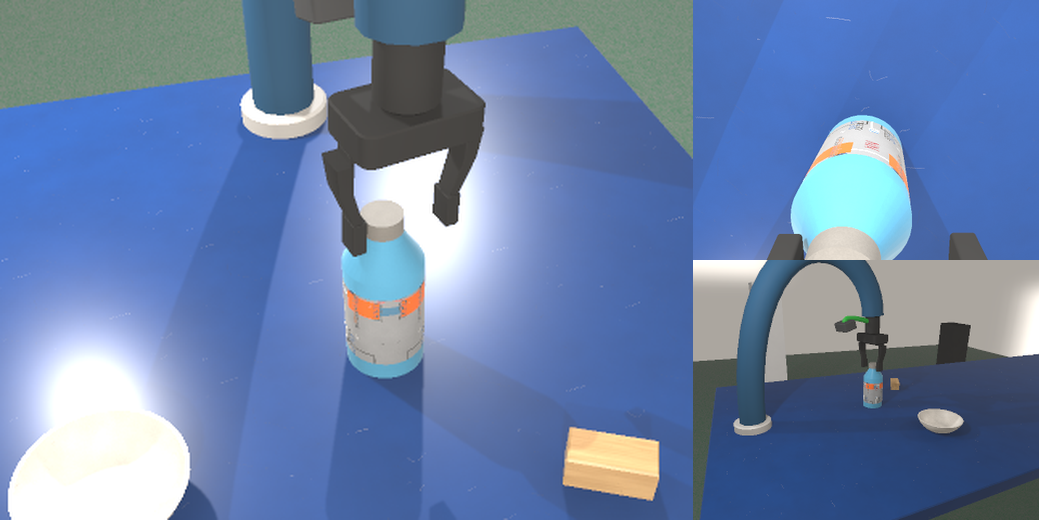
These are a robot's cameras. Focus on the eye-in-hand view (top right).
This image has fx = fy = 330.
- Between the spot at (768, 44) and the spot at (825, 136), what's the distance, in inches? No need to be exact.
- 3 in
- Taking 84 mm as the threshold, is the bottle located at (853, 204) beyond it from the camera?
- yes
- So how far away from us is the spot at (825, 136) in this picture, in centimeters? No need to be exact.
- 25 cm
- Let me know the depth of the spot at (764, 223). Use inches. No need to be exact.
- 11 in
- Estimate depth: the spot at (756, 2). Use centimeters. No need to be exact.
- 22 cm
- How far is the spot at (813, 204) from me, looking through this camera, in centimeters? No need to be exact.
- 15 cm
